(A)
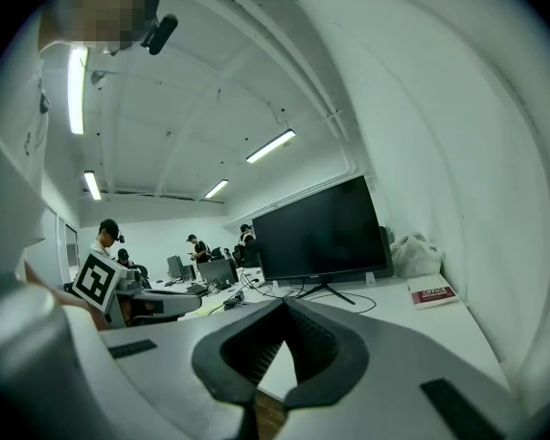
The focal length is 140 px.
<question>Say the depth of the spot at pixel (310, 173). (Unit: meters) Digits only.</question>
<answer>3.24</answer>
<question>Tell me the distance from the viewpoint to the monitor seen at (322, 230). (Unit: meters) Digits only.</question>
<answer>0.57</answer>
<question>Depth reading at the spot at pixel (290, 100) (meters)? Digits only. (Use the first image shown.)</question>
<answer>2.16</answer>
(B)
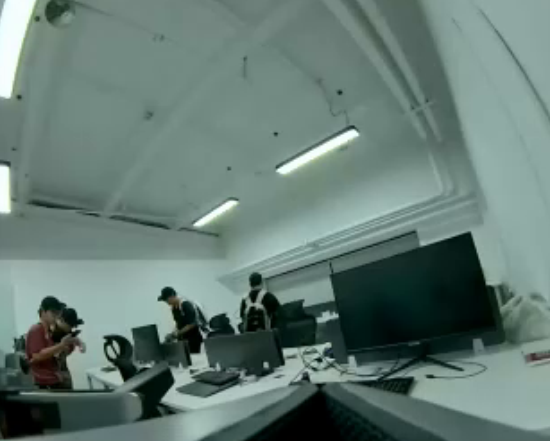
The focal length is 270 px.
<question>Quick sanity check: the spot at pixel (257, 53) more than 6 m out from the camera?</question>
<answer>No</answer>
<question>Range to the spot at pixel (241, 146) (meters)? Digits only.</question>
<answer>3.65</answer>
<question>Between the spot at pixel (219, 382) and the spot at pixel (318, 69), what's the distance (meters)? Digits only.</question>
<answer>2.87</answer>
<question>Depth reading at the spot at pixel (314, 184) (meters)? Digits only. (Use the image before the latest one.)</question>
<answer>3.13</answer>
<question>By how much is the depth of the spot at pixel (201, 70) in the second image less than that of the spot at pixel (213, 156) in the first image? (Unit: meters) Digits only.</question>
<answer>0.63</answer>
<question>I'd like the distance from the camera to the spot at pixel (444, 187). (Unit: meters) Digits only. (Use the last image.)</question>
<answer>2.97</answer>
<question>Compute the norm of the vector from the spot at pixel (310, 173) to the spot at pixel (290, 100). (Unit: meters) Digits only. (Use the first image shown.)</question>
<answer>1.59</answer>
